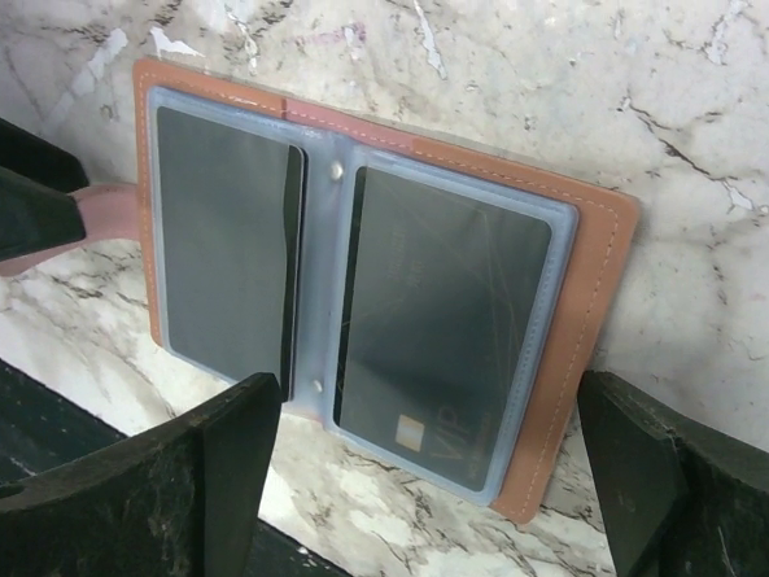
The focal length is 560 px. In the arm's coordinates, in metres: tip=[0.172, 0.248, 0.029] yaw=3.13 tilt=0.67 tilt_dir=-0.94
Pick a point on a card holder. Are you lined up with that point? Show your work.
Card holder: pixel (385, 266)
Spot straight below the gripper: (447, 368)
Error right in the picture: about -0.018 m
Error up in the picture: about 0.028 m
Picture right, in the arm's axes = (cos(yaw), sin(yaw)) = (cos(3.13), sin(3.13)) = (-1.000, 0.012)
Picture up, in the arm's axes = (-sin(yaw), cos(yaw)) = (-0.012, -1.000)
Move = error right * picture right + error up * picture up = -0.018 * (-1.000, 0.012) + 0.028 * (-0.012, -1.000) = (0.018, -0.028) m
Goal = tip + move = (0.172, 0.248) + (0.018, -0.028) = (0.190, 0.220) m
Length of the move = sqrt(0.018^2 + (-0.028)^2) = 0.033 m
Lined up (within 0.02 m)? 0.033 >= 0.02, so no
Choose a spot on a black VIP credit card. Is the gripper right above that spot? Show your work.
Black VIP credit card: pixel (446, 252)
Spot straight below the gripper: (447, 368)
Error right in the picture: about 0.001 m
Error up in the picture: about 0.033 m
Picture right, in the arm's axes = (cos(yaw), sin(yaw)) = (cos(3.13), sin(3.13)) = (-1.000, 0.012)
Picture up, in the arm's axes = (-sin(yaw), cos(yaw)) = (-0.012, -1.000)
Move = error right * picture right + error up * picture up = 0.001 * (-1.000, 0.012) + 0.033 * (-0.012, -1.000) = (-0.001, -0.033) m
Goal = tip + move = (0.172, 0.248) + (-0.001, -0.033) = (0.171, 0.215) m
Length of the move = sqrt((-0.001)^2 + (-0.033)^2) = 0.033 m
Lined up (within 0.02 m)? 0.033 >= 0.02, so no
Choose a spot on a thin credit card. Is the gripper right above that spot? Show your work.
Thin credit card: pixel (228, 171)
Spot straight below the gripper: (447, 368)
Error right in the picture: about -0.072 m
Error up in the picture: about 0.050 m
Picture right, in the arm's axes = (cos(yaw), sin(yaw)) = (cos(3.13), sin(3.13)) = (-1.000, 0.012)
Picture up, in the arm's axes = (-sin(yaw), cos(yaw)) = (-0.012, -1.000)
Move = error right * picture right + error up * picture up = -0.072 * (-1.000, 0.012) + 0.050 * (-0.012, -1.000) = (0.071, -0.051) m
Goal = tip + move = (0.172, 0.248) + (0.071, -0.051) = (0.243, 0.197) m
Length of the move = sqrt(0.071^2 + (-0.051)^2) = 0.087 m
Lined up (within 0.02 m)? 0.087 >= 0.02, so no
